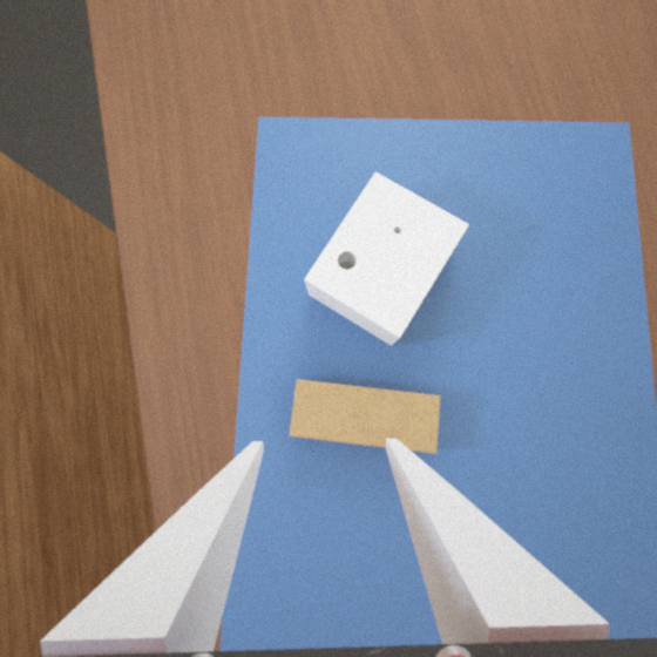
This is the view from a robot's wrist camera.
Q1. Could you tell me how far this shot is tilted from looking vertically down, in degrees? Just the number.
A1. 9

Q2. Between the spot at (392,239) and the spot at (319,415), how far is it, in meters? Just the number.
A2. 0.12

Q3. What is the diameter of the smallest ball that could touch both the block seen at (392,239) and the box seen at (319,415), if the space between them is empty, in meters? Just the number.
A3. 0.03

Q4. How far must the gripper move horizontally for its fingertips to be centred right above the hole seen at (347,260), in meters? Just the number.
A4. 0.10

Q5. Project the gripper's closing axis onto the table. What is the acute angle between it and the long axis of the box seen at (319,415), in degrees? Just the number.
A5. 8

